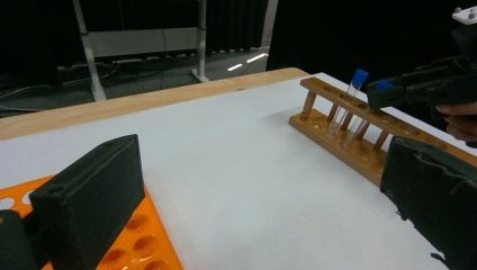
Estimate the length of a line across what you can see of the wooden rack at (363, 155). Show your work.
Physical size ~ 8.9 cm
Edges: (363, 174), (392, 116)
Size in pixels = sqrt((392 - 363)**2 + (174 - 116)**2) = 65 px
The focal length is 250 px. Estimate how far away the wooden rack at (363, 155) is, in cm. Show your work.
Distance = focal length * physical size / size in pixels = 250 * 8.9 / 65 = 34.2 cm
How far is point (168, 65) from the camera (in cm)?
211.2
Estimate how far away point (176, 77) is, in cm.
195.7
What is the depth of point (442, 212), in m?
0.06
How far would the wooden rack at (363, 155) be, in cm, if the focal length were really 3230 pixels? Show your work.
Distance = focal length * physical size / size in pixels = 3230 * 8.9 / 65 = 442.3 cm
